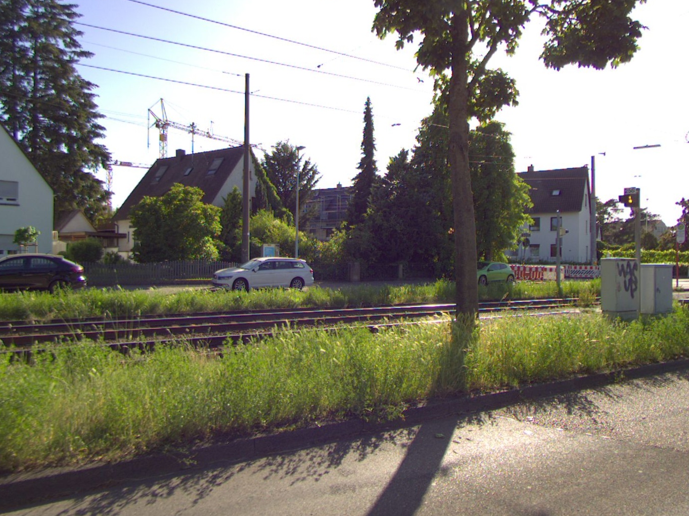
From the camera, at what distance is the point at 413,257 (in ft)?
109

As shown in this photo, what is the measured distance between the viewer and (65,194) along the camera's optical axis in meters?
42.6

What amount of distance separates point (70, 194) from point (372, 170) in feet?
88.2

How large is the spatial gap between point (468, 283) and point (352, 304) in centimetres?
734

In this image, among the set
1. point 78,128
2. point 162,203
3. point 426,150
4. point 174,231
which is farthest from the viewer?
point 78,128

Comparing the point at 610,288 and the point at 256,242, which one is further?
the point at 256,242

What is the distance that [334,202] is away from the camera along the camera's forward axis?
65459 millimetres

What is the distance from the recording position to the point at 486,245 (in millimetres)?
35806

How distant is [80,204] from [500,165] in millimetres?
35435

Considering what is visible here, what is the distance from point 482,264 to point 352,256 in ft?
25.8

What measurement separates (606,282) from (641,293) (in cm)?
141

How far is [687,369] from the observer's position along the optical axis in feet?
22.3

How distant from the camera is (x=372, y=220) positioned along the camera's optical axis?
102ft

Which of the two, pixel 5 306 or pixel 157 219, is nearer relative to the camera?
pixel 5 306

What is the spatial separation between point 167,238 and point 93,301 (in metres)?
13.7

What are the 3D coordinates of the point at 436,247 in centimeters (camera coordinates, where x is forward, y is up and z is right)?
(3334, 70, 602)

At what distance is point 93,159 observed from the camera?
47.6 meters

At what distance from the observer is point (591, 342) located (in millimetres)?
6554

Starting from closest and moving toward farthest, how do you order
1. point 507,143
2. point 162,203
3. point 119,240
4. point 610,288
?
point 610,288 < point 162,203 < point 507,143 < point 119,240

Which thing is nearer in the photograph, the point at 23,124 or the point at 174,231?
the point at 174,231

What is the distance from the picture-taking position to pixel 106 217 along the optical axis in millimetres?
42720

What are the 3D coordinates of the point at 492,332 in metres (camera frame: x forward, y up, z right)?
(6.95, -0.98, 2.00)

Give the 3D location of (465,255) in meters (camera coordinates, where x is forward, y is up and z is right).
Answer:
(7.08, 0.03, 1.68)
